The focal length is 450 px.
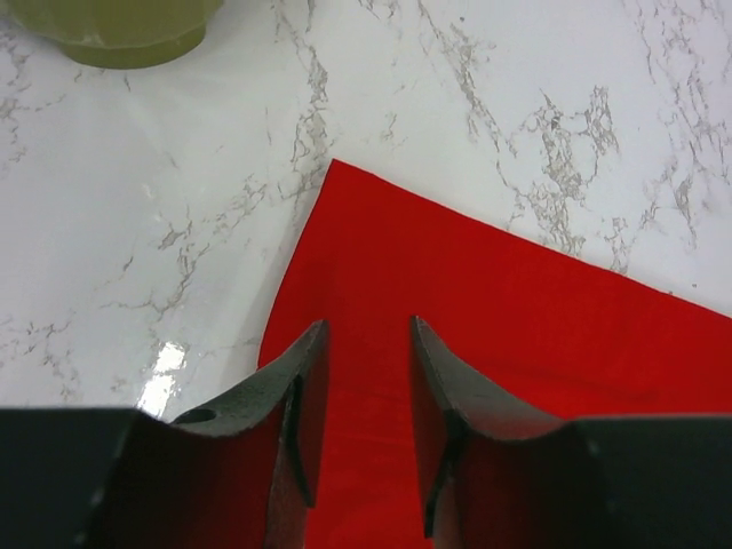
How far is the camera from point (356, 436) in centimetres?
21.8

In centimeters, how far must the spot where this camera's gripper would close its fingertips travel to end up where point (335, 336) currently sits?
7.9

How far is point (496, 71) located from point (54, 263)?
0.270 meters

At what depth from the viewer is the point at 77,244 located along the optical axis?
20.2 cm

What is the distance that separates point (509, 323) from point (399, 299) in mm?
66

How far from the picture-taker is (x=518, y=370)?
249mm

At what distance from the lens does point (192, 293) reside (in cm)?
21.2

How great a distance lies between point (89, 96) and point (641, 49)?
1.190 feet

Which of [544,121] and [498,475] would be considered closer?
[498,475]

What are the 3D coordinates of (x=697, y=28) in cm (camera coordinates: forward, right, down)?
(34.9, 25.5, -19.5)

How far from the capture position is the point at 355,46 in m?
0.261

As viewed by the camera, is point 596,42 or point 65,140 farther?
point 596,42

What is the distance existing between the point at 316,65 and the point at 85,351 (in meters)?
0.188

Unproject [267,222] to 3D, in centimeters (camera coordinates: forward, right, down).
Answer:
(22.8, -5.4, -2.7)

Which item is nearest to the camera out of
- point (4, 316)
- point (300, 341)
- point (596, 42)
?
point (300, 341)

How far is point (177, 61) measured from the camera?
0.755 feet

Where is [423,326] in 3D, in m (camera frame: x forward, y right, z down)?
(0.138, 0.016, 0.015)

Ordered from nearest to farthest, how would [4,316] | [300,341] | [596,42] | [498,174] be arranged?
1. [300,341]
2. [4,316]
3. [498,174]
4. [596,42]

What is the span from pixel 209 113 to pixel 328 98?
0.065 m

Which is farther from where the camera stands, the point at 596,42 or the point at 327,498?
the point at 596,42

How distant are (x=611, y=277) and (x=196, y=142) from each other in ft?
0.825

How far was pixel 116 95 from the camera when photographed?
0.219 meters

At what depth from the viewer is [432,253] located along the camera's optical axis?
24.9 cm

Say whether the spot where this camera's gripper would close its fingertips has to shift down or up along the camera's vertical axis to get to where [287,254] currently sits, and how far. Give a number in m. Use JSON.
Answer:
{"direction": "up", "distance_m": 0.030}

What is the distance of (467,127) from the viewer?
0.272 metres

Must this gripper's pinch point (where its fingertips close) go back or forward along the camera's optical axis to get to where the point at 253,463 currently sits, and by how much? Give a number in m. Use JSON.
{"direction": "back", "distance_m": 0.095}

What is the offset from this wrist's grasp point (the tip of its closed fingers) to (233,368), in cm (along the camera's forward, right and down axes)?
(6.2, -6.4, 2.5)
